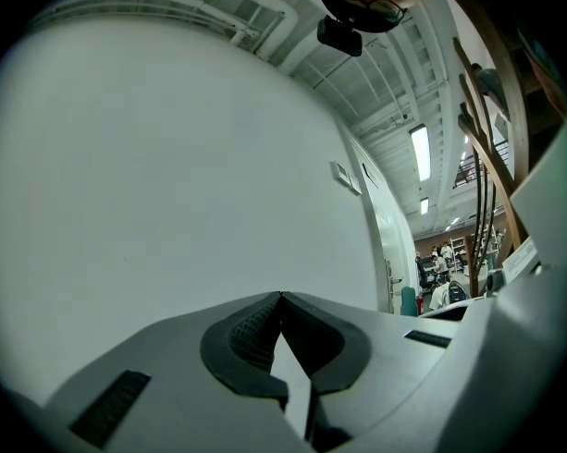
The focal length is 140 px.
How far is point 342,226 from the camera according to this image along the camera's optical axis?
0.41 metres

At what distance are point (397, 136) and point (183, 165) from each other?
252.6 cm

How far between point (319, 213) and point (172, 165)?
31.8cm

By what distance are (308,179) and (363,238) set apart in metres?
0.34

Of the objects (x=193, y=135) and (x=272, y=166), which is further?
(x=272, y=166)

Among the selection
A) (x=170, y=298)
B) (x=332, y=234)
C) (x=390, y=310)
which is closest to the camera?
(x=170, y=298)

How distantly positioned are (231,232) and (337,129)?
0.98m

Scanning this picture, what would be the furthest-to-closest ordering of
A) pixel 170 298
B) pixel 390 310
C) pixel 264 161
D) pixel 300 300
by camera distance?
pixel 390 310 > pixel 264 161 > pixel 170 298 > pixel 300 300

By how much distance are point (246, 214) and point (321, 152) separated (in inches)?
16.57

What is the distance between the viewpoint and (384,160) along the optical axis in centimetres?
192.8

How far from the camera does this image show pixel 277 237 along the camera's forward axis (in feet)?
0.80

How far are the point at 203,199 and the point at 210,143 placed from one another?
0.11 metres

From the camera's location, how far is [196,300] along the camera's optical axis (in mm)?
138

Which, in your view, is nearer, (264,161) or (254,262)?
(254,262)

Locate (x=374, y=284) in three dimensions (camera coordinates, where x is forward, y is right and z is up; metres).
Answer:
(0.484, 0.365, -0.232)

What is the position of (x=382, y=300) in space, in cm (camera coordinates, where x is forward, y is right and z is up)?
(50.5, 44.1, -33.1)

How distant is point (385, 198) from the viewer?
48.13 inches

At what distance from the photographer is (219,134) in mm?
219

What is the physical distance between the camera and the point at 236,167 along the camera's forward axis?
0.23 meters

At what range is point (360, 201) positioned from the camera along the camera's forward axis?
1.971 ft

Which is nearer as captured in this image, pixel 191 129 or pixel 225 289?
pixel 225 289

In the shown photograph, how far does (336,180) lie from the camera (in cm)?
48.2

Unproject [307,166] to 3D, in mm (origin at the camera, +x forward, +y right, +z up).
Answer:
(376, 69, 170)
